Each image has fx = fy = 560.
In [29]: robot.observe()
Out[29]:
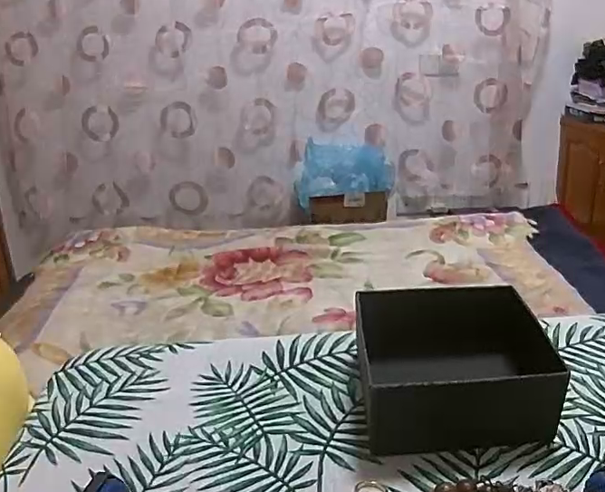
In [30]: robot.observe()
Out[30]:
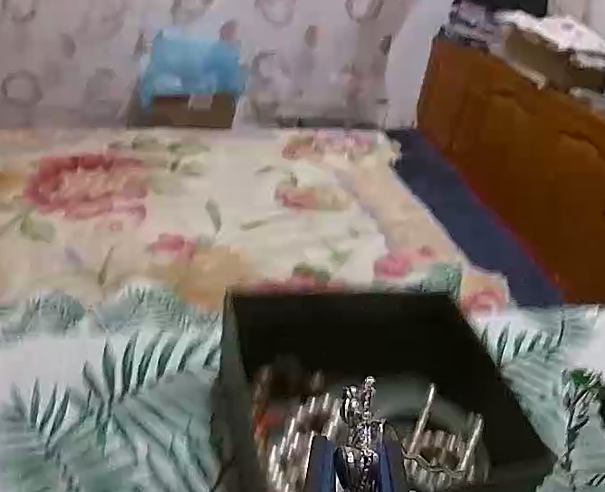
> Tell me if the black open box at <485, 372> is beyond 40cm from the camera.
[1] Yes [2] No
2
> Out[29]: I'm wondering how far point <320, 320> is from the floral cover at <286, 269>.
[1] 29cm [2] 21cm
1
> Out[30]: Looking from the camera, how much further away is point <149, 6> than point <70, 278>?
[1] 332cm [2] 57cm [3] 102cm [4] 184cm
3
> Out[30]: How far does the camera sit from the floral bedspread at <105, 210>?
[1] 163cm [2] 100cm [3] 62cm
2
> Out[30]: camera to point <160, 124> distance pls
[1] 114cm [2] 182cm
2
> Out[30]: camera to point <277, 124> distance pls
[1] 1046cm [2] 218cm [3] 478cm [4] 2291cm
2
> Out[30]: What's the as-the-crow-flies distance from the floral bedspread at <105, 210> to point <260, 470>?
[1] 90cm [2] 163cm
1
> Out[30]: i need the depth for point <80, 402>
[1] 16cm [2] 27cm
2
